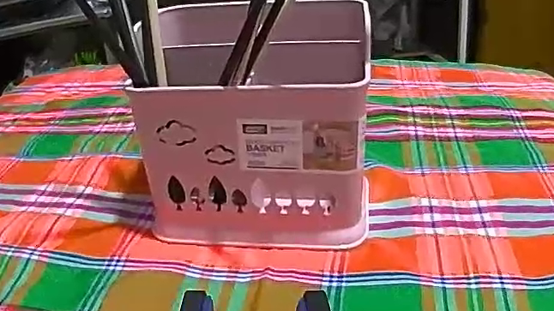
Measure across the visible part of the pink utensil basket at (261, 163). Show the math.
Real size ≈ 13.9 cm
Edges: (135, 120), (364, 124)
Size in the image = √((364 − 135)² + (124 − 120)²) = 229 px
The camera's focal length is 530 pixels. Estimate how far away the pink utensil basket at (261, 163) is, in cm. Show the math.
Distance from the camera = focal length × real size / size in the image = 530 × 13.9 / 229 = 32.2 cm
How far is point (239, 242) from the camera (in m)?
0.349
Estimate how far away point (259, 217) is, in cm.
34.0
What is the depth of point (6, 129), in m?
0.541
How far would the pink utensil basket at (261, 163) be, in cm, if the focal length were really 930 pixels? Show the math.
Distance from the camera = focal length × real size / size in the image = 930 × 13.9 / 229 = 56.4 cm
